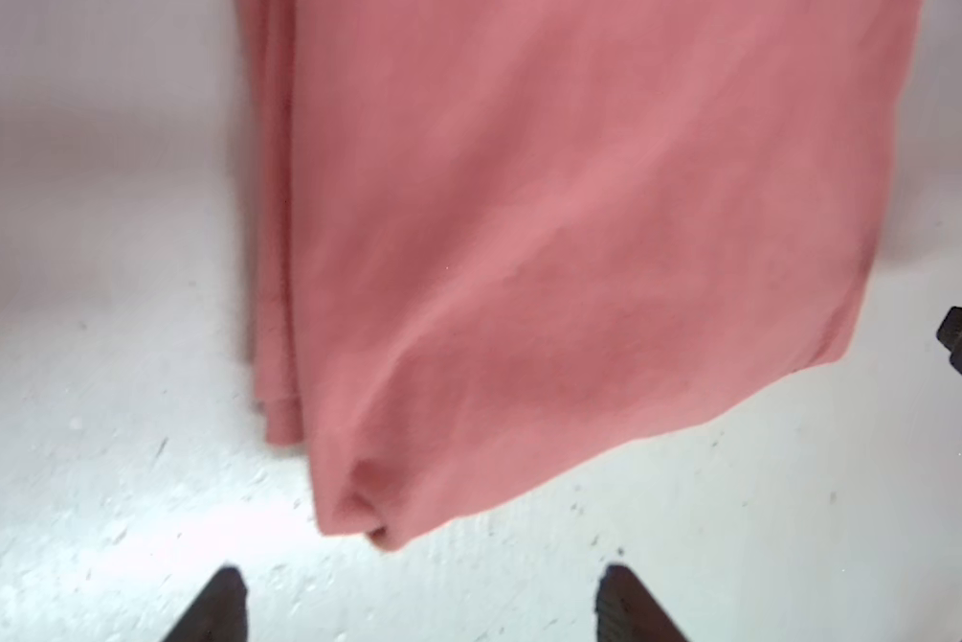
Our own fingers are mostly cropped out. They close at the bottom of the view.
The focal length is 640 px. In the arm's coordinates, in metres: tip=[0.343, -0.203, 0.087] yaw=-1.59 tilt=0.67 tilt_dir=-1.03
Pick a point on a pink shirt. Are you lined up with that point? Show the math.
Pink shirt: pixel (574, 76)
Spot straight below the gripper: (242, 435)
Error right in the image ≈ 0.074 m
Error up in the image ≈ 0.080 m
Image right, in the arm's axes = (cos(yaw), sin(yaw)) = (cos(-1.59), sin(-1.59)) = (-0.019, -1.000)
Image up, in the arm's axes = (-sin(yaw), cos(yaw)) = (1.000, -0.019)
Move = error right × image right + error up × image up = 0.074 × (-0.019, -1.000) + 0.080 × (1.000, -0.019) = (0.079, -0.076) m
Target = tip + move = (0.343, -0.203) + (0.079, -0.076) = (0.422, -0.279) m
Distance to move = √(0.079² + (-0.076)²) = 0.110 m
Lined up (within 0.02 m)? 0.110 ≥ 0.02, so no
